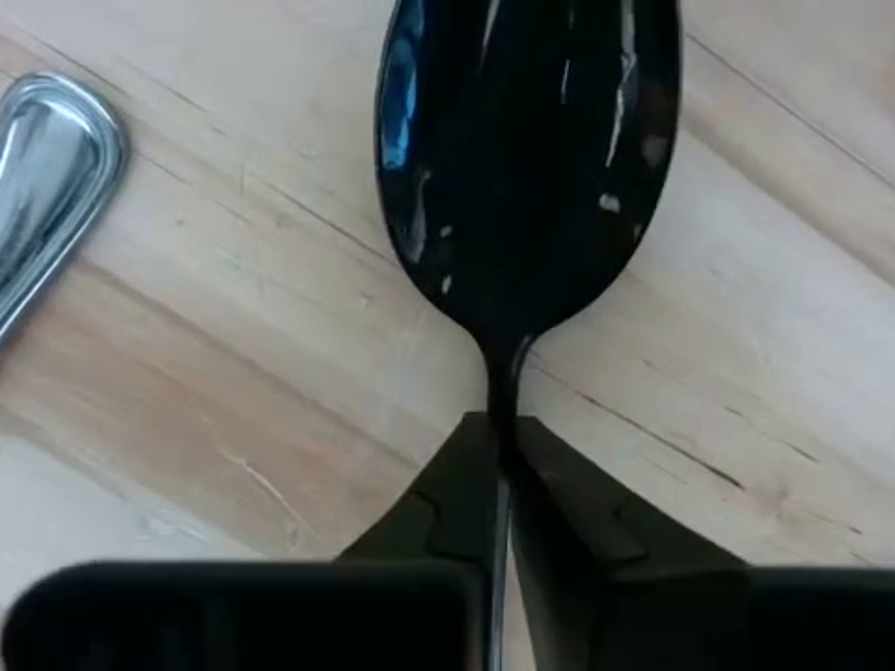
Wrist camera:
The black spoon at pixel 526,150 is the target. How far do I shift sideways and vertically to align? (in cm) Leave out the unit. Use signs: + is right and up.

[+0.1, +5.1]

